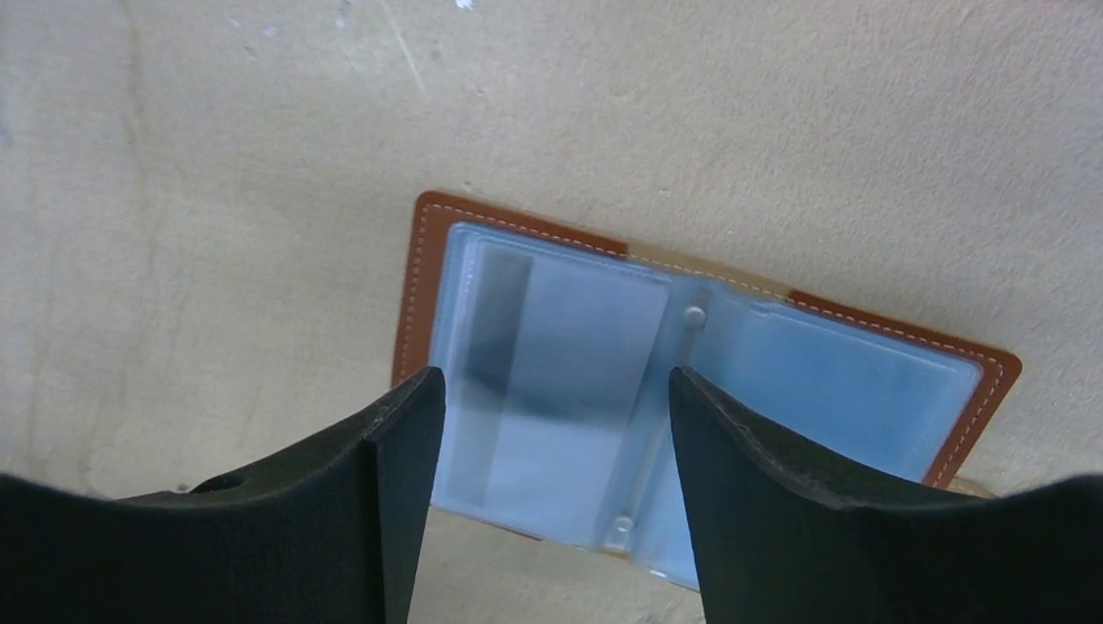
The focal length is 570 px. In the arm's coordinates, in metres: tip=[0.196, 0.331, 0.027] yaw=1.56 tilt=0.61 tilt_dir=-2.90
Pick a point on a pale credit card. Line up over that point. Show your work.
Pale credit card: pixel (572, 377)
Where the gripper would land: (565, 359)
Error right in the image ~ 0.002 m
Error up in the image ~ -0.006 m
Image right, in the arm's axes = (cos(yaw), sin(yaw)) = (cos(1.56), sin(1.56)) = (0.011, 1.000)
Image up, in the arm's axes = (-sin(yaw), cos(yaw)) = (-1.000, 0.011)
Move = error right * image right + error up * image up = 0.002 * (0.011, 1.000) + (-0.006) * (-1.000, 0.011) = (0.006, 0.002) m
New position = tip + move = (0.196, 0.331) + (0.006, 0.002) = (0.202, 0.333) m
Distance to move = sqrt(0.006**2 + 0.002**2) = 0.006 m
Lined up before moving (within 0.02 m)? 0.006 < 0.02, so yes
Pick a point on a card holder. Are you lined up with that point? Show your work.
Card holder: pixel (833, 371)
Where the gripper would land: (565, 359)
Error right in the image ~ 0.074 m
Error up in the image ~ 0.000 m
Image right, in the arm's axes = (cos(yaw), sin(yaw)) = (cos(1.56), sin(1.56)) = (0.011, 1.000)
Image up, in the arm's axes = (-sin(yaw), cos(yaw)) = (-1.000, 0.011)
Move = error right * image right + error up * image up = 0.074 * (0.011, 1.000) + 0.000 * (-1.000, 0.011) = (0.001, 0.074) m
New position = tip + move = (0.196, 0.331) + (0.001, 0.074) = (0.197, 0.405) m
Distance to move = sqrt(0.001**2 + 0.074**2) = 0.074 m
Lined up (within 0.02 m)? 0.074 >= 0.02, so no
